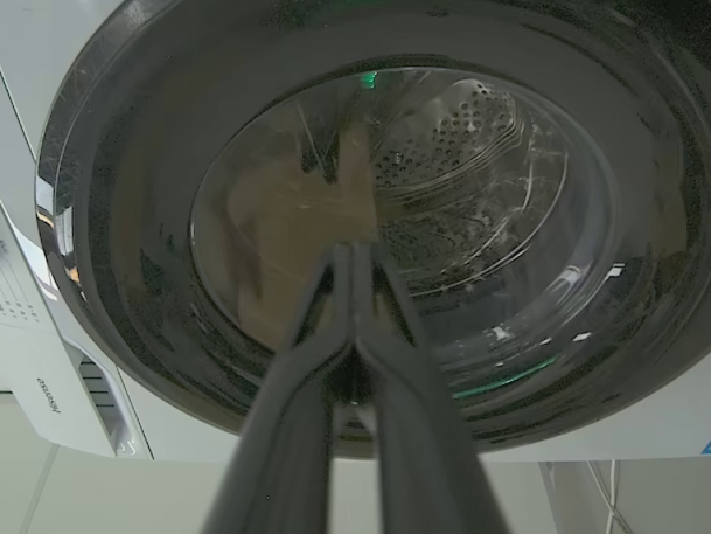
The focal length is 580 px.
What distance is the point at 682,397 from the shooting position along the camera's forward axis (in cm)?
55.1

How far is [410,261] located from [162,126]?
0.789 ft

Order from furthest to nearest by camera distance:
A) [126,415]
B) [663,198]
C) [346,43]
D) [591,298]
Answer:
[126,415] → [591,298] → [663,198] → [346,43]

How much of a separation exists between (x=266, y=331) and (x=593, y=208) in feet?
0.865

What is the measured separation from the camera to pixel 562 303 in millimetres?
461

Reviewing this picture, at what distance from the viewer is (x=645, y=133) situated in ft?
1.090

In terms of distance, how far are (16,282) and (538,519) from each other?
1315mm

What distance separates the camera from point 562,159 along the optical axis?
1.280ft

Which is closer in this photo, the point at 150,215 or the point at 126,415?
the point at 150,215

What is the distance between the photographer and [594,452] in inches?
23.86

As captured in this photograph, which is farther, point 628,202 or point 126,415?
point 126,415

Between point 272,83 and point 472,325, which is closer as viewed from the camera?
point 272,83

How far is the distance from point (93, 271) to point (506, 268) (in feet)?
1.052

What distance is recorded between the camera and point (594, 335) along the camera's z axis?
1.494 feet

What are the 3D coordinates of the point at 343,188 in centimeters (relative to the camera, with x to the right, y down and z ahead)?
(-0.9, -5.9, 42.6)

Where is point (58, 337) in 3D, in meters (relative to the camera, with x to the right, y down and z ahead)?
(-0.267, 0.062, 0.516)

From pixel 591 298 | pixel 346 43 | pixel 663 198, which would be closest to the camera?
pixel 346 43

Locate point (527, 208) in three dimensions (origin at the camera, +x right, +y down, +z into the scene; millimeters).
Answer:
(132, -46, 444)

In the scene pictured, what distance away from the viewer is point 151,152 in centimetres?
33.7

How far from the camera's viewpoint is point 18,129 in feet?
1.253

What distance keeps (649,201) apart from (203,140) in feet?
0.926

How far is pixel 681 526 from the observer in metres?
0.936

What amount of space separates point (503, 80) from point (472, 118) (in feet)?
0.298
